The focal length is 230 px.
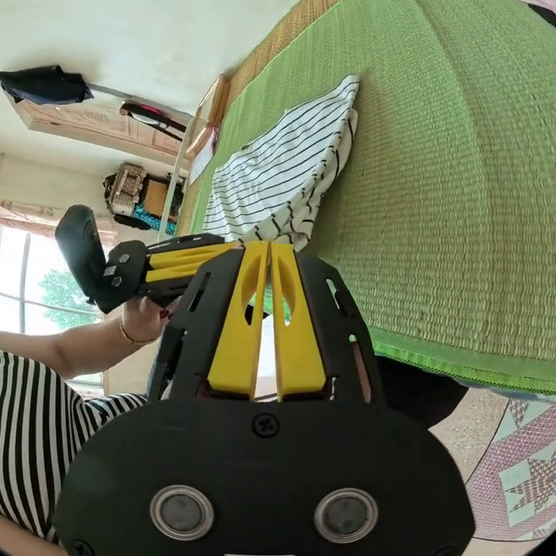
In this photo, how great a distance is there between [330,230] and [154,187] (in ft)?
9.503

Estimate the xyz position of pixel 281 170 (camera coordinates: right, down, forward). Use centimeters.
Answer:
(0.8, -21.6, 42.8)

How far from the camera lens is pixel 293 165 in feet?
1.303

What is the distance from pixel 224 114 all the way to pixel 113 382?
4.081 m

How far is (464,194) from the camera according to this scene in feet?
0.552

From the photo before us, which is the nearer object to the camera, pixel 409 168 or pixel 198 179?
pixel 409 168

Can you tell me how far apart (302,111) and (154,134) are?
1998mm

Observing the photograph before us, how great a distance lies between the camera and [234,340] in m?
0.074

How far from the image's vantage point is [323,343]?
0.075 metres

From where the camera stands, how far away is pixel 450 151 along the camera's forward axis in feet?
0.584

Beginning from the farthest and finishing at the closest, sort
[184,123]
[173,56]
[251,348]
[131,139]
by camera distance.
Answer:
[131,139] → [184,123] → [173,56] → [251,348]

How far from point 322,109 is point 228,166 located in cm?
42.0

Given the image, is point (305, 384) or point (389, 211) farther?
point (389, 211)

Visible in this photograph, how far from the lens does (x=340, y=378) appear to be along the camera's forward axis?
0.065 metres

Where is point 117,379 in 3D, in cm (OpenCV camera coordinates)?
(-257.2, 174.3, 300.6)

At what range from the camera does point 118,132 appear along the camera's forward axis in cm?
158.1

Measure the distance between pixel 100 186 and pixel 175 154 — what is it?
148.2 centimetres

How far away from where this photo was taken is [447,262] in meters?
0.183

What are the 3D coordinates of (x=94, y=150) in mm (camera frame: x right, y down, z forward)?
(-2061, -1365, 1762)

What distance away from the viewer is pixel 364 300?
0.833 ft

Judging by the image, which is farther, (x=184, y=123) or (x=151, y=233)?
(x=151, y=233)

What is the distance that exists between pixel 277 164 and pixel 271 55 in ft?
1.847

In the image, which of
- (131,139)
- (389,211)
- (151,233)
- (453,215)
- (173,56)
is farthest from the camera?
(151,233)
